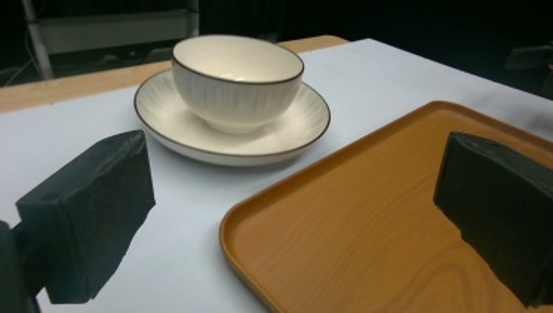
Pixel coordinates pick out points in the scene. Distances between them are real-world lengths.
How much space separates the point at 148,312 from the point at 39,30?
5.179 feet

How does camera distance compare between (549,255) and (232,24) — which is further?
(232,24)

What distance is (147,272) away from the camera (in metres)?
0.182

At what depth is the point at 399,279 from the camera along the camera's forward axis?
20.0 centimetres

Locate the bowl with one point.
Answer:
(237,79)

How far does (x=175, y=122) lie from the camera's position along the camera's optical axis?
1.000 feet

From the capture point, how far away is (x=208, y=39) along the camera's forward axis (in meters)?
0.314

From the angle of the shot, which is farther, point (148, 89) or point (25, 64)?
point (25, 64)

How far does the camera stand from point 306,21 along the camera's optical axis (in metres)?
1.438

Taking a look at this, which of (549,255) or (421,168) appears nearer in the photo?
(549,255)

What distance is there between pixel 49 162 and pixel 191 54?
0.152m

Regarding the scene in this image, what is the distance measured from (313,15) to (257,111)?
1276 mm

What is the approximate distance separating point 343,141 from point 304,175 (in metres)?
0.088

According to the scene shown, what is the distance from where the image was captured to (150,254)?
0.629 ft

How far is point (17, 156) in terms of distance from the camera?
24.5cm

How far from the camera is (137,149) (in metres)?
0.079

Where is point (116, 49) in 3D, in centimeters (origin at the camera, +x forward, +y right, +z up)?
(191.9, -96.4, 64.2)

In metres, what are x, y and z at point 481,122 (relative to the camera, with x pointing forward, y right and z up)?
(0.403, 0.255, 0.042)

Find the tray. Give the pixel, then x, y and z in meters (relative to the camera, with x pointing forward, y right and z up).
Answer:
(372, 235), at (0.228, 0.068, -0.056)
